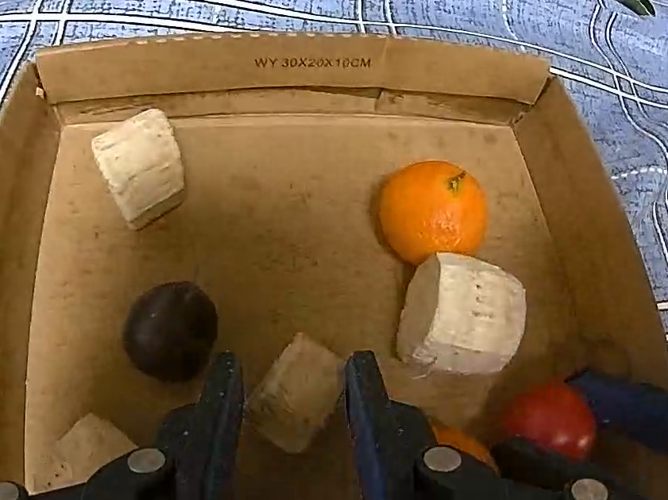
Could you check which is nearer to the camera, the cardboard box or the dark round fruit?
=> the dark round fruit
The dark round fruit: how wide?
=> roughly 2.6 centimetres
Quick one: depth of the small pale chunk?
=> roughly 11.4 centimetres
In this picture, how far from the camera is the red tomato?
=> roughly 11.8 centimetres
